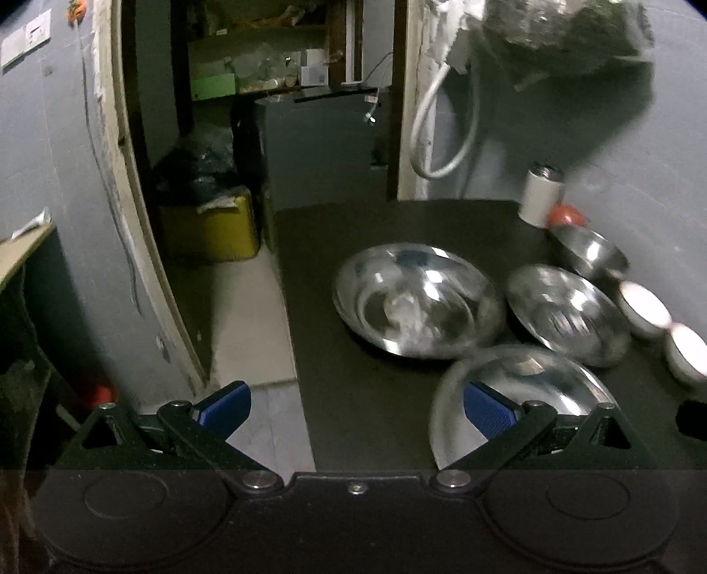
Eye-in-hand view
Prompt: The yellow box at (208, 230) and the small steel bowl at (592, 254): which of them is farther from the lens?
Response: the yellow box

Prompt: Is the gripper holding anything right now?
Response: No, nothing

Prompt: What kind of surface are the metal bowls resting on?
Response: They are resting on a dark tabletop beside a grey wall.

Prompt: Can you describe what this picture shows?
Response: A gripper with blue-padded fingers is in front of a dark table with shiny metal bowls, white bowls and a white container, next to an open doorway leading to a cluttered room.

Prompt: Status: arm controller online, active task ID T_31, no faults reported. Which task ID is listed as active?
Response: The active task ID is T_31.

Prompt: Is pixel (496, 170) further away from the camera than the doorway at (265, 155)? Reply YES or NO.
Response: NO

